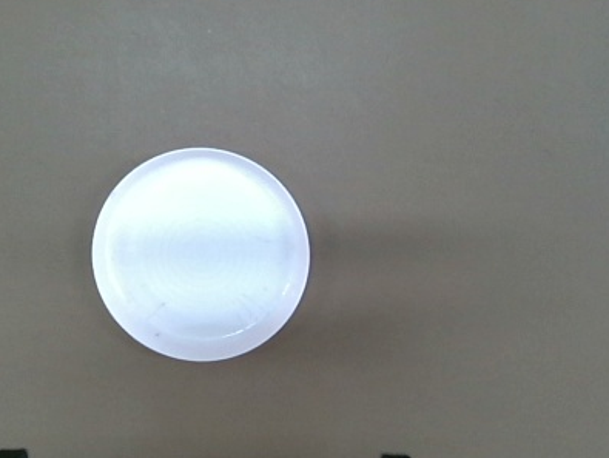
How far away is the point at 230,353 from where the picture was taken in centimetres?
51.5

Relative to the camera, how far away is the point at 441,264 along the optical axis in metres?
0.541

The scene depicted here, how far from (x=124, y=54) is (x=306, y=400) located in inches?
13.47

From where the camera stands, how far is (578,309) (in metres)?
0.558

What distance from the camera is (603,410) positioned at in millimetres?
571

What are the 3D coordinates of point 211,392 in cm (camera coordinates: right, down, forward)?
(-8.5, 14.9, 53.3)

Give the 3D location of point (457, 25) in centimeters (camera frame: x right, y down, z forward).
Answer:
(12.6, -17.0, 51.7)

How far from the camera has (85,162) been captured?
49.8 cm

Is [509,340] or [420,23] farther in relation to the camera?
[509,340]

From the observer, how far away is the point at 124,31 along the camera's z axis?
49.0 centimetres

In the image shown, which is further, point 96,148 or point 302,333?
point 302,333

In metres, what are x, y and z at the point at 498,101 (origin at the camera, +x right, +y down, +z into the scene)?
(0.164, -0.108, 0.528)

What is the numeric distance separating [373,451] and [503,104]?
331 millimetres

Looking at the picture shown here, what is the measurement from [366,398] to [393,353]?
0.049m

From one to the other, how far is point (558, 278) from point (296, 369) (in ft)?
0.814

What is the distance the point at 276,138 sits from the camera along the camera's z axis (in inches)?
20.19

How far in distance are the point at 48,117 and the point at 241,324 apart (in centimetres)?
24.2

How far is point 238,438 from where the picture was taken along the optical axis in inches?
21.29

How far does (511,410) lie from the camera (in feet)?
1.845

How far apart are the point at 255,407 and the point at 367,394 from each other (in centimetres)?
10.4
